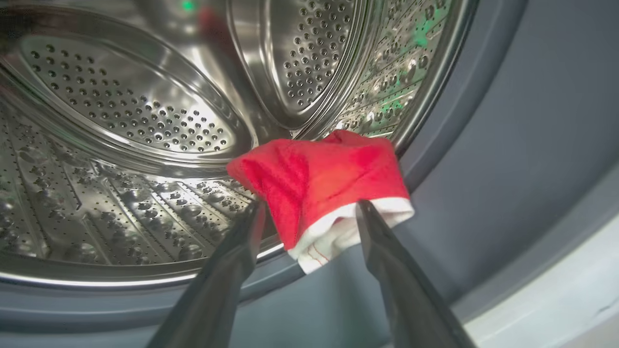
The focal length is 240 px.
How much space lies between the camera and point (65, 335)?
13.2 centimetres

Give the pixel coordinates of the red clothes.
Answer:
[318, 174]

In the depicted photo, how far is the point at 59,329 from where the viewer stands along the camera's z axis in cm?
13.3

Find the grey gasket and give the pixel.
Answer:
(483, 144)
